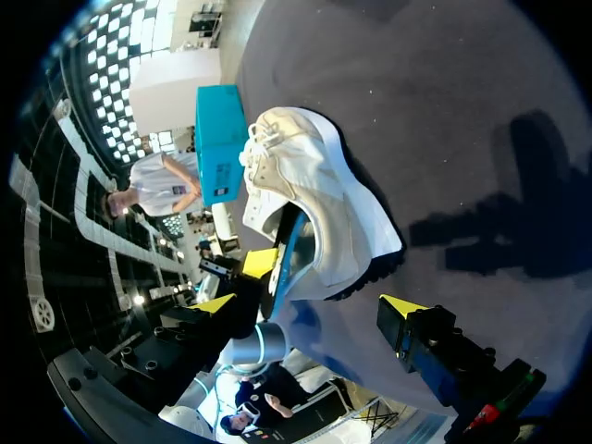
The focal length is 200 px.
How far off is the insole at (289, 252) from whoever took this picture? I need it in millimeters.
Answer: 170 mm.
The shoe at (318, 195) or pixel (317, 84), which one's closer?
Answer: The shoe at (318, 195).
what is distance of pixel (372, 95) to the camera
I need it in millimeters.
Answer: 160 mm.
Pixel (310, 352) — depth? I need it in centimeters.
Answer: 51.3 cm.
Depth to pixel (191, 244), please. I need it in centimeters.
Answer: 636.8 cm.
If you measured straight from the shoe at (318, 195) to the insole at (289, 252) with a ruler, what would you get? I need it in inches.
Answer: 2.3 in.
